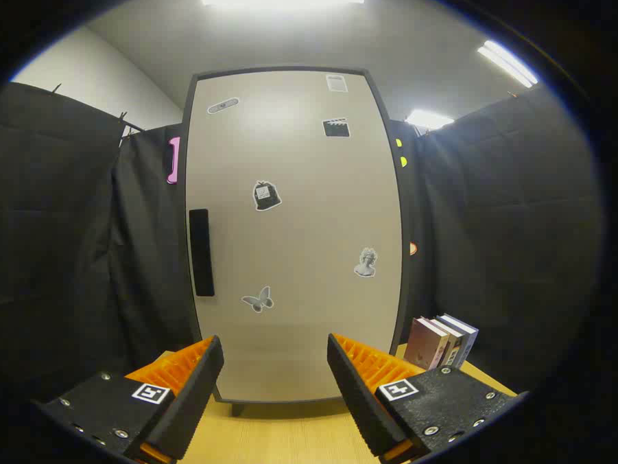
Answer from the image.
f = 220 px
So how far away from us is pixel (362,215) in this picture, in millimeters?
Pixel (362,215) appears at a camera distance of 347 mm.
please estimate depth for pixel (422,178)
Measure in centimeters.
The z-distance from the camera to pixel (422,178) is 115.8 cm.
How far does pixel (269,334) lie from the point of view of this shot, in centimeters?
From the lens, pixel (269,334) is about 33.0 cm away.
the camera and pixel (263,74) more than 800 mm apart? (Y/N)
N.
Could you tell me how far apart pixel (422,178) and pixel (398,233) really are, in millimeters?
Measured point to point, pixel (422,178) and pixel (398,233) are 1019 mm apart.
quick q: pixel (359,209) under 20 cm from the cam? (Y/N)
N.
